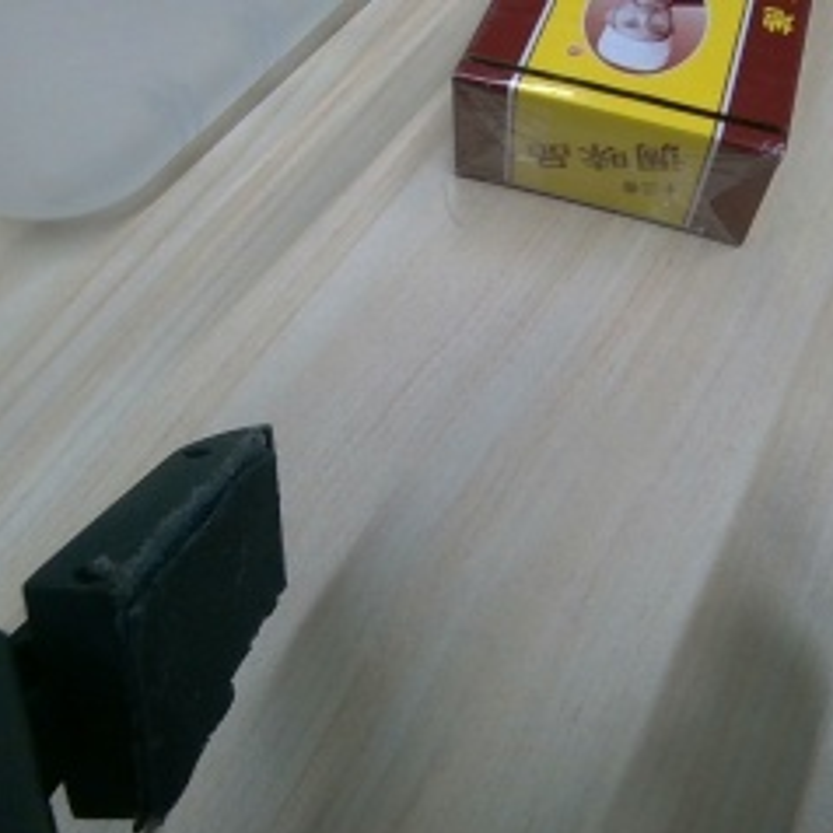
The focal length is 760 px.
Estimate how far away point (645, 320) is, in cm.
13.8
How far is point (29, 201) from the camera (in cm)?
14.3
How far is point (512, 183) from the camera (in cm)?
15.0
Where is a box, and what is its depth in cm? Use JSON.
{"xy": [621, 96], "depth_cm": 13.1}
